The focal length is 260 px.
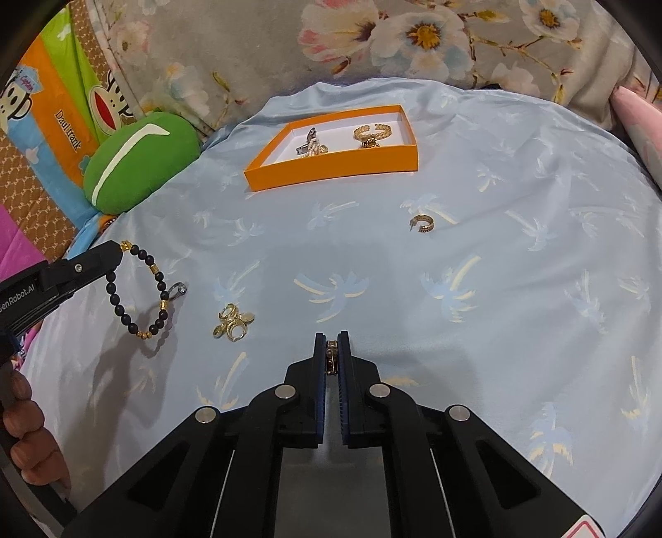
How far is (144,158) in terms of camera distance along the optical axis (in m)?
0.455

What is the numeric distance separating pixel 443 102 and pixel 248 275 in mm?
426

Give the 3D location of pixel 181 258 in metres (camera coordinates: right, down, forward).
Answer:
(-0.165, -0.022, 0.245)

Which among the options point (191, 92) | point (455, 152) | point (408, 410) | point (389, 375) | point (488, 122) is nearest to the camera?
point (408, 410)

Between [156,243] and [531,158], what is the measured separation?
504 mm

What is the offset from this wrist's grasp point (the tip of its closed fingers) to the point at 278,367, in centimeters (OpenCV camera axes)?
(-3.2, 1.5, 1.0)

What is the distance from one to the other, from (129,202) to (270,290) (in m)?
0.568

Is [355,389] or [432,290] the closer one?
[355,389]

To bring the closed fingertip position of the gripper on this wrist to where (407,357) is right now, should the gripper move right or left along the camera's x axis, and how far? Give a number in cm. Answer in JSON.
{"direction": "right", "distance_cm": 3.8}

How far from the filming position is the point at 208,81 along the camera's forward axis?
1.441ft

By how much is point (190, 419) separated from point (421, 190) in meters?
0.246

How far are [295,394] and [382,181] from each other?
231 mm

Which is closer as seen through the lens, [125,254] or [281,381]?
[281,381]

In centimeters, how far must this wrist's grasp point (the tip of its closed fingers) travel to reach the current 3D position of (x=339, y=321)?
2.5

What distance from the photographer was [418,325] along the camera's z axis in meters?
0.137

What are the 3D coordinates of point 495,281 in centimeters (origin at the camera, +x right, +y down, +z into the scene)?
(10.6, 0.2, 14.2)

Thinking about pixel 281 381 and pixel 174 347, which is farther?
pixel 174 347

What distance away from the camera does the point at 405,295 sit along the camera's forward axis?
0.153m

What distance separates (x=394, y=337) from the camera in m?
0.136

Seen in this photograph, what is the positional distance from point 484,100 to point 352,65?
11.19 inches

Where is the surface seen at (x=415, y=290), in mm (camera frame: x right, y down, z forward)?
(51, 8, 154)

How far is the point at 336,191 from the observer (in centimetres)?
25.5

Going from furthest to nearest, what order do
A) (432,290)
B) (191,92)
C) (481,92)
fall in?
(191,92) → (481,92) → (432,290)

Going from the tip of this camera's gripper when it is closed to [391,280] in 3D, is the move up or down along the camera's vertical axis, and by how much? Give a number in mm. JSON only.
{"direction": "up", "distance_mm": 35}

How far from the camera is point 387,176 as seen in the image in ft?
0.841

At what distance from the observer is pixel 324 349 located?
0.112 m

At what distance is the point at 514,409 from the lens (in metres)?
0.090
